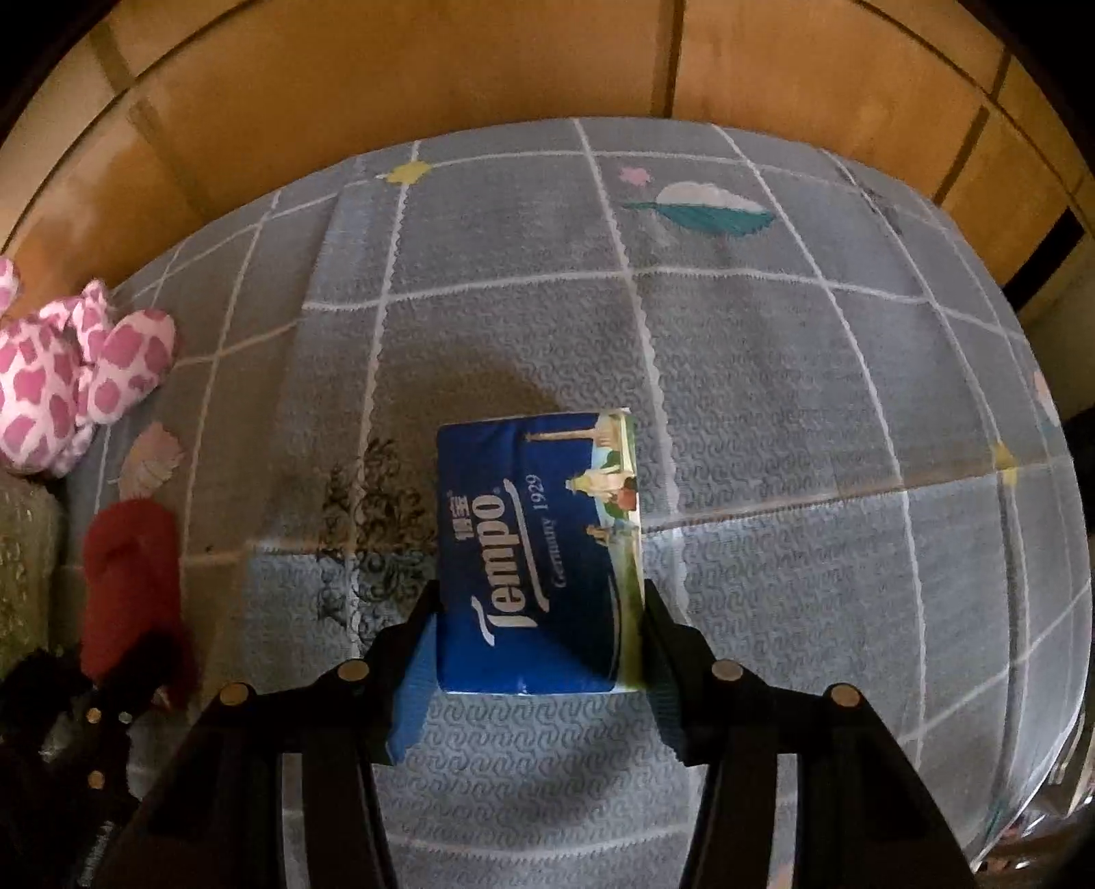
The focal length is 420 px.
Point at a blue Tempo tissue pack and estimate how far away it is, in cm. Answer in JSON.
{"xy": [541, 520], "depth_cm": 10.1}
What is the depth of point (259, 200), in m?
0.206
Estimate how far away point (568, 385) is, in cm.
14.4
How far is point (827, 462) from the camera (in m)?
0.129
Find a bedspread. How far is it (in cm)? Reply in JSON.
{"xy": [822, 410], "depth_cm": 13.6}
